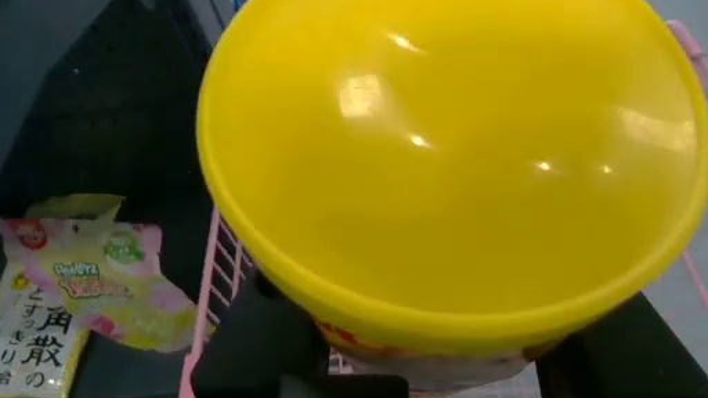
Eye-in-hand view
**Distance between the spot at (174, 148) and the spot at (130, 123) please
Use cm. Answer in JSON.**
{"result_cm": 6.1}

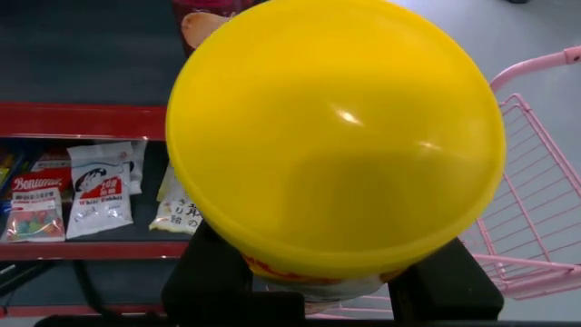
**Distance between the spot at (42, 221) and the spot at (113, 82) please
Use cm. Answer in JSON.**
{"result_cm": 51.1}

